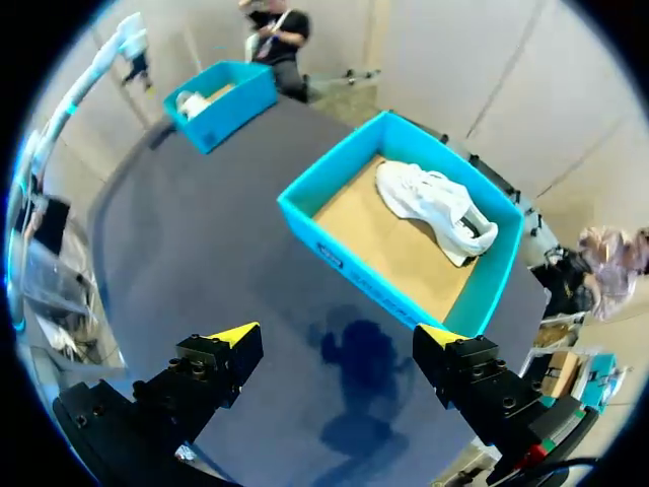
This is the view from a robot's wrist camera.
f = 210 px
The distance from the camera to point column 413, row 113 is 143.9 centimetres.
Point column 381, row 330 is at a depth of 38.5 centimetres.
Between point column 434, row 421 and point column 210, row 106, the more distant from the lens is point column 210, row 106.
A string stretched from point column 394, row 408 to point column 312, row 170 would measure 47.2 centimetres.
